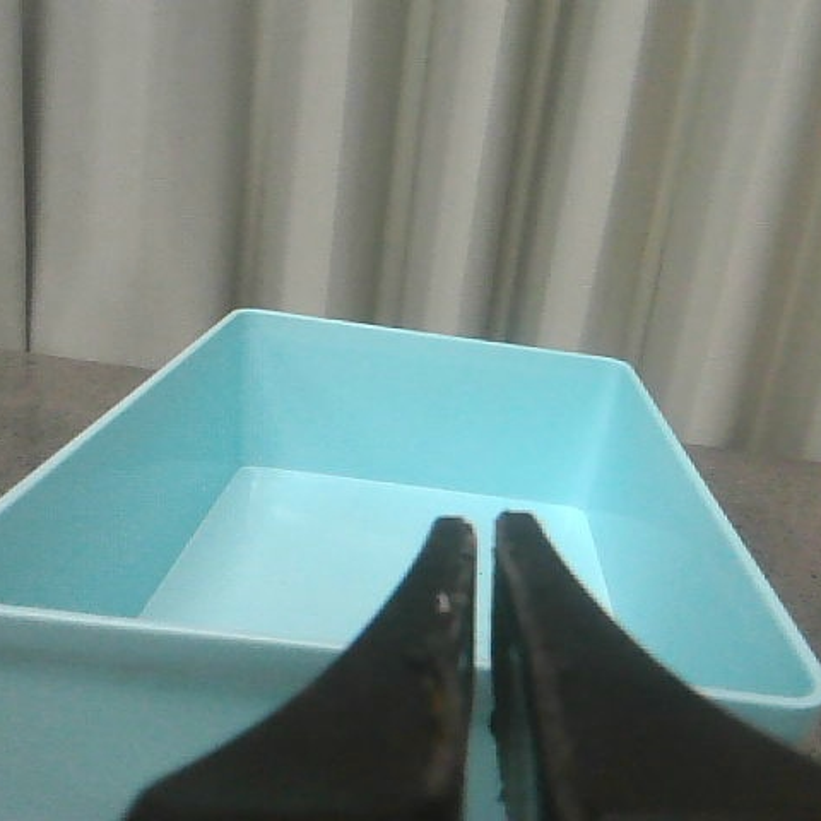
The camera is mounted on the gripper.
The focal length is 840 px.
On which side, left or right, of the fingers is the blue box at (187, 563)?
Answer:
Easy: left.
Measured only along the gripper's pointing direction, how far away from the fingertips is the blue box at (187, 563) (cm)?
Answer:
25.1 cm or so.
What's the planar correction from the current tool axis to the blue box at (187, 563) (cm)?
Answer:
Shift 13.7 cm to the left and 15.3 cm down.
